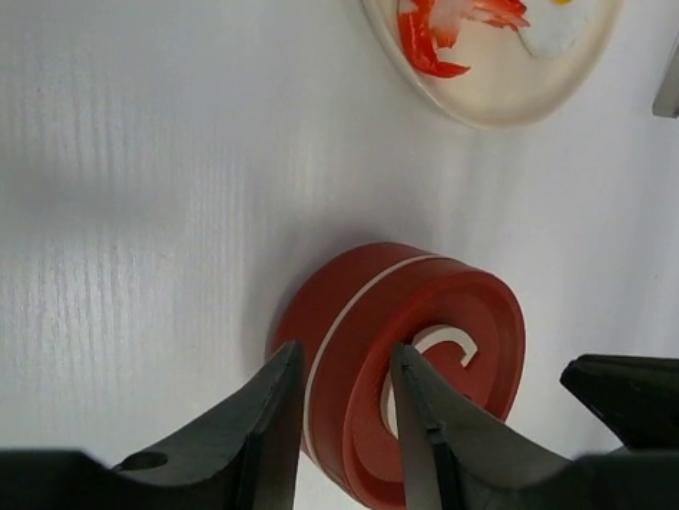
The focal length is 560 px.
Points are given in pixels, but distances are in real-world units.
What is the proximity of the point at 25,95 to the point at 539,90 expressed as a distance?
250 mm

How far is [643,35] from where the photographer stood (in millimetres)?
371

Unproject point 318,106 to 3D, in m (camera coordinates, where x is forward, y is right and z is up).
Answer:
(0.238, -0.008, 0.062)

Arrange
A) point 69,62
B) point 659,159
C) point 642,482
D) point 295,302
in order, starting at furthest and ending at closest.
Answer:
1. point 659,159
2. point 295,302
3. point 69,62
4. point 642,482

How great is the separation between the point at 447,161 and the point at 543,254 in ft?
0.398

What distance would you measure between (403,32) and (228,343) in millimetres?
153

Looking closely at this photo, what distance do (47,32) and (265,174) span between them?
3.47 inches

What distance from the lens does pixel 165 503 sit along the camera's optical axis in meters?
0.044

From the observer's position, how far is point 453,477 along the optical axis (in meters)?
0.064

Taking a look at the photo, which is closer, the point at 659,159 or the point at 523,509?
the point at 523,509

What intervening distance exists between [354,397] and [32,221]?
0.127 m

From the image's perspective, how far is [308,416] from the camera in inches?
8.79

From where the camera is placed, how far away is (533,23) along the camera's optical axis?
0.928 feet

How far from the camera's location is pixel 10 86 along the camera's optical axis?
0.568ft

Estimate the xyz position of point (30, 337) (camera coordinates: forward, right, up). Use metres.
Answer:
(0.194, -0.106, -0.029)

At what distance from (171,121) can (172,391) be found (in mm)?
108

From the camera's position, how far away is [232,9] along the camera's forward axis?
0.678ft

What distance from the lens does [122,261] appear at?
0.206 metres

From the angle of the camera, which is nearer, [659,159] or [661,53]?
[661,53]

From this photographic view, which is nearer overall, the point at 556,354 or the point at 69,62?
the point at 69,62

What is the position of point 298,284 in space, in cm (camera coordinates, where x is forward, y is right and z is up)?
(25.5, -1.8, -1.4)

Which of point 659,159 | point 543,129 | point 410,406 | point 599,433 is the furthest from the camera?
point 599,433

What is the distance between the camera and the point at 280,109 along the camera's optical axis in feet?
0.747
